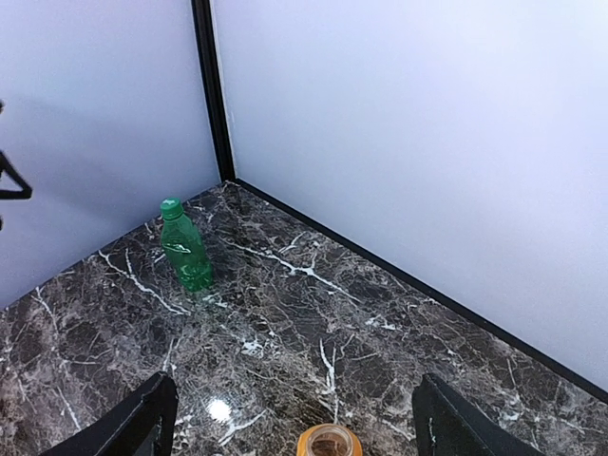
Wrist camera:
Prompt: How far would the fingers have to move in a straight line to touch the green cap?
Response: From the fingertips, the distance to the green cap comes to 37.0 centimeters.

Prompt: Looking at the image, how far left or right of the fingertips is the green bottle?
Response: I need to move sideways to line up with the green bottle, and the move is 16.2 centimeters left.

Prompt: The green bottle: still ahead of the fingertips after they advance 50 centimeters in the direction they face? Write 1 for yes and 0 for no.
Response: 0

